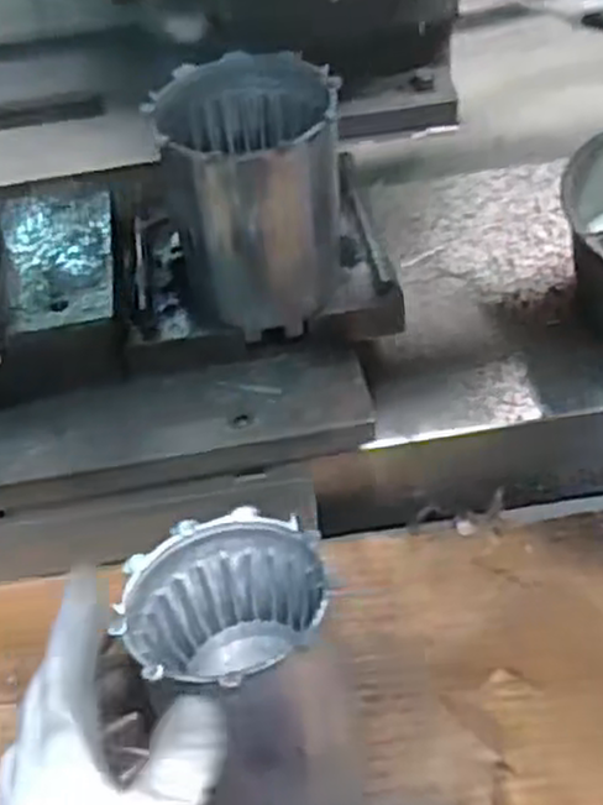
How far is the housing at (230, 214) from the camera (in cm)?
49.6
